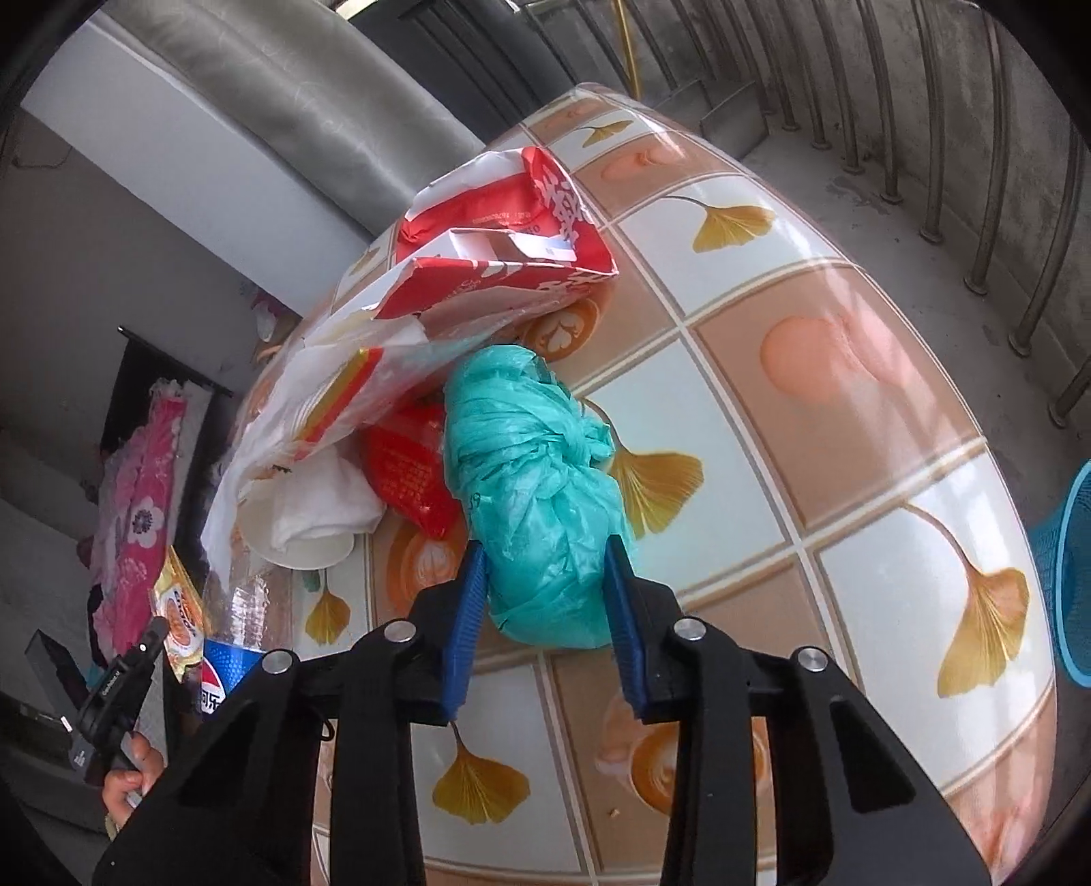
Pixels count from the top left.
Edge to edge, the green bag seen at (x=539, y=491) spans 46 mm.
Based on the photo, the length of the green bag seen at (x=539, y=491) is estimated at 94 mm.
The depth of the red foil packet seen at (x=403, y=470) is 190 mm.
